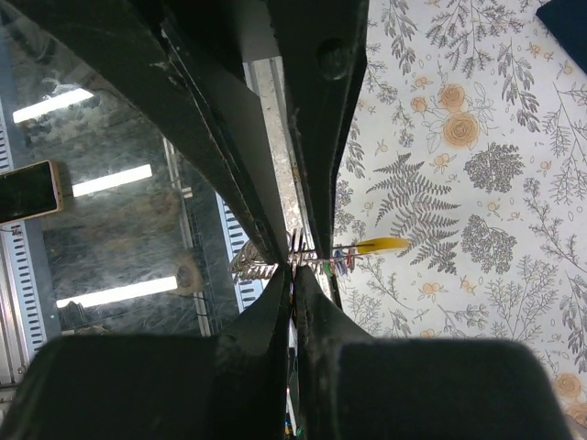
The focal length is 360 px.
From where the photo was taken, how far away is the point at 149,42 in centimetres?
7.1

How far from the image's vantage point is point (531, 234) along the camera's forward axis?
408mm

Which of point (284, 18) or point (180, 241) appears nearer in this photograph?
point (284, 18)

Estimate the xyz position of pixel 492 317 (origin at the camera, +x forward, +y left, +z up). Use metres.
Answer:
(0.420, -0.232, -0.110)

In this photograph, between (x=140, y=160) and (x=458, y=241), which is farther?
(x=140, y=160)

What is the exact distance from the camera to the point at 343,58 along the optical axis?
0.251 feet

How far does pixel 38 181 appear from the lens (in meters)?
0.542

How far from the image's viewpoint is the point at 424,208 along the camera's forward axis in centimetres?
43.3

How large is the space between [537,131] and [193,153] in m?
0.438

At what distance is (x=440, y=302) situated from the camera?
43.2 centimetres

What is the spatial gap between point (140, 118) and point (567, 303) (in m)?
0.596

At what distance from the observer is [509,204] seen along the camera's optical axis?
0.412 metres

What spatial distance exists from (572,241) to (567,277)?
0.041 m

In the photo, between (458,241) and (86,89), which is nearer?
(458,241)

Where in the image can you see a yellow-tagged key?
[381, 245]

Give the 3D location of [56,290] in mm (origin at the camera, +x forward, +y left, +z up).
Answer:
(556, 376, -103)

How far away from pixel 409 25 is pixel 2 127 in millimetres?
631

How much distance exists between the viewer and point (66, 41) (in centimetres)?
6.9
